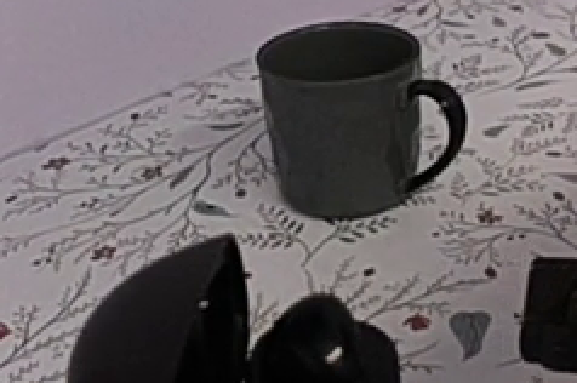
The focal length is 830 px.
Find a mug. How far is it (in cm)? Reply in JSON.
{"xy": [345, 88], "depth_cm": 41.2}
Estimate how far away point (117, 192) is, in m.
0.508
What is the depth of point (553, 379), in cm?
33.1
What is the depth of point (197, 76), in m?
0.662
